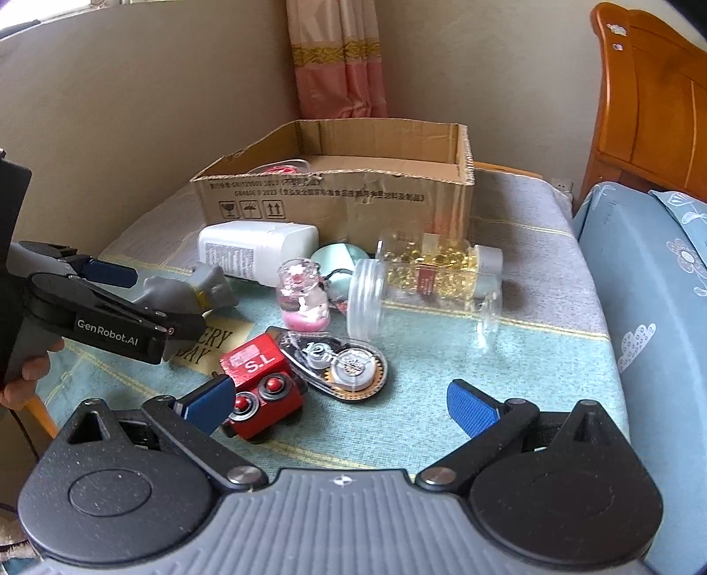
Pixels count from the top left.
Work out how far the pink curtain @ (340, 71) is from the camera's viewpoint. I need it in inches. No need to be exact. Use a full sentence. In this image, the depth of the pink curtain @ (340, 71) is roughly 27in.
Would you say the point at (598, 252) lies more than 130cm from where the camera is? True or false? false
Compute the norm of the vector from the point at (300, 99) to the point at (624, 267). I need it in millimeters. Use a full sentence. The actual distance between the point at (300, 99) and the point at (624, 267) is close to 914mm.
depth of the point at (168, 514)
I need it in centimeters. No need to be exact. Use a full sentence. The z-distance from the camera to the point at (168, 514) is 4cm.
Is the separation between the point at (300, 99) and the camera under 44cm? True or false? false
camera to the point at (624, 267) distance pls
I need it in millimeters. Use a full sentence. The estimated depth of the point at (624, 267) from the camera is 523mm.
